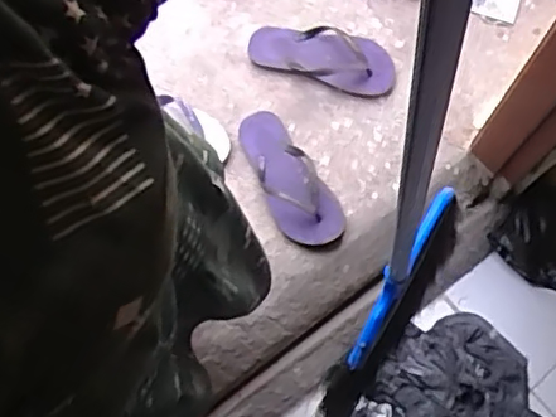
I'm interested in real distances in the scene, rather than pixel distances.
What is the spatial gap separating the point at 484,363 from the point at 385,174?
37.8 centimetres

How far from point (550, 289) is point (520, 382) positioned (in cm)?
18.4

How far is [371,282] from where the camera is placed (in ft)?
4.176

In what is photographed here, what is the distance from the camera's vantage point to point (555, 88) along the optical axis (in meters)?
0.872

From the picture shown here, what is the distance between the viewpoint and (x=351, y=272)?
4.101 ft

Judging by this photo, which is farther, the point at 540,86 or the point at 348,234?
the point at 348,234

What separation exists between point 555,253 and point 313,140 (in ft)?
1.507

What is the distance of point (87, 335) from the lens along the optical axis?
313mm

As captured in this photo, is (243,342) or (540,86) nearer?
(540,86)

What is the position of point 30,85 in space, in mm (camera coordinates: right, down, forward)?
(-85, -43, 262)

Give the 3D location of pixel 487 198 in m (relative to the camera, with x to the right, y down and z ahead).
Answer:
(0.371, -0.018, 1.290)

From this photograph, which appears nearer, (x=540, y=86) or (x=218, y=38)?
(x=540, y=86)

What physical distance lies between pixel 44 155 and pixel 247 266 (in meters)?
0.655

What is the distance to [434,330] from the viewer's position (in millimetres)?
1305

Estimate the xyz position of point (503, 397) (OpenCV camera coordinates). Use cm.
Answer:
(38.7, 32.5, 124.0)

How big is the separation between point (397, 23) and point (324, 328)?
55.1 centimetres

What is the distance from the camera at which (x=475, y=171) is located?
1259mm

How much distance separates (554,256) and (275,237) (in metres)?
0.477

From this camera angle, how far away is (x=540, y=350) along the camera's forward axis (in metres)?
1.271

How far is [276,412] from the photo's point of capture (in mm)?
1290

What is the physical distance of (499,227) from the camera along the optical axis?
1.314 meters
